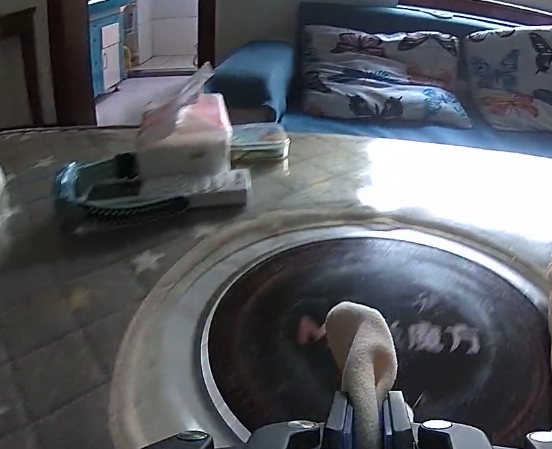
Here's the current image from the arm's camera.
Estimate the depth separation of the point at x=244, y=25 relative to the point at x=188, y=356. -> 1775 mm
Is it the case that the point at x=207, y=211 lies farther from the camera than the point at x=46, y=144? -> no
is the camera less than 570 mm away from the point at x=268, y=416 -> yes
